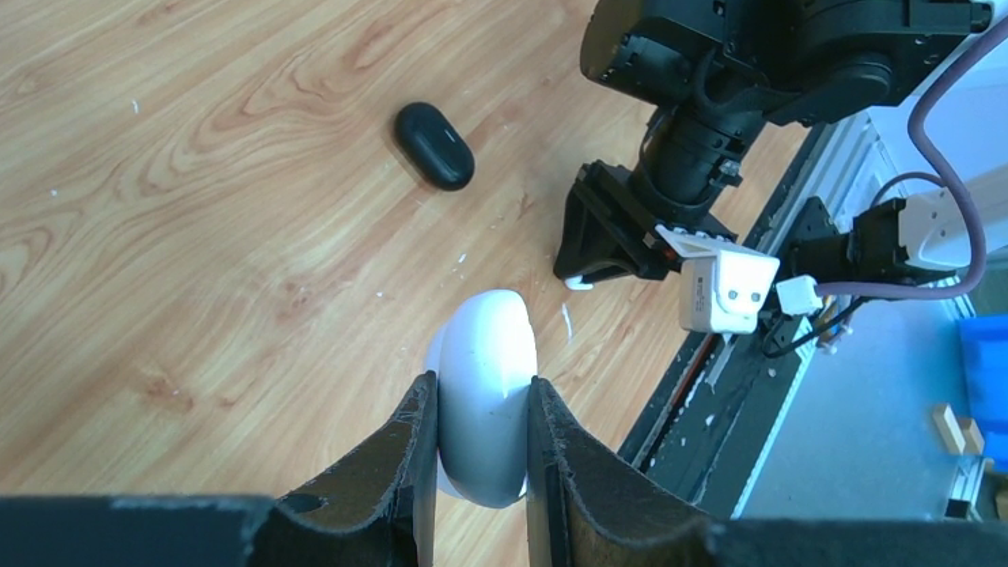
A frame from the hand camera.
- grip width for the small black oval case located at column 435, row 147: 1.5 inches
- the small black oval case located at column 435, row 147 measured length: 2.5 inches
